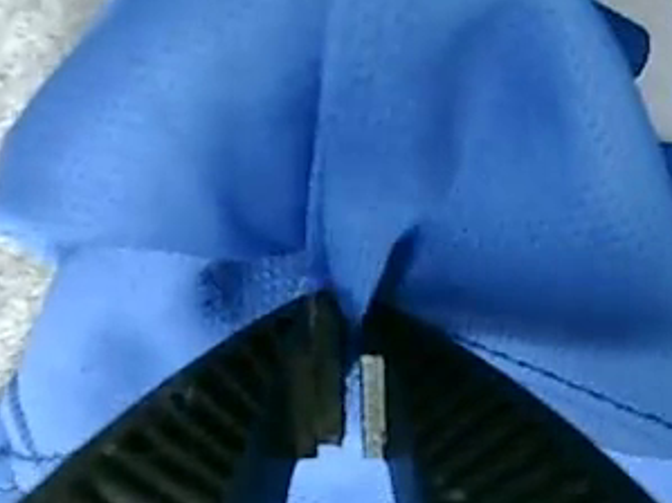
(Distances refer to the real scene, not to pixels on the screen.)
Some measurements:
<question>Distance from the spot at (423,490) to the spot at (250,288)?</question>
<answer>~5.3 cm</answer>
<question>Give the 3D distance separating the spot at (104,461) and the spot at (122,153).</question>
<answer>~3.8 cm</answer>
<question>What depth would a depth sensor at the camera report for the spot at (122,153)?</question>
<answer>~12.2 cm</answer>
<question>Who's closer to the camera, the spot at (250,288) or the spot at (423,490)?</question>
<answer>the spot at (423,490)</answer>
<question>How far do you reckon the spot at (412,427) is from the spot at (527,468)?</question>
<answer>~1.4 cm</answer>
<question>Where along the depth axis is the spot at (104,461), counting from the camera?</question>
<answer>~10.1 cm</answer>
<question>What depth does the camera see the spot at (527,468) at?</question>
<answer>~9.8 cm</answer>
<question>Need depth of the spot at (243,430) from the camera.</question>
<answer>~10.6 cm</answer>
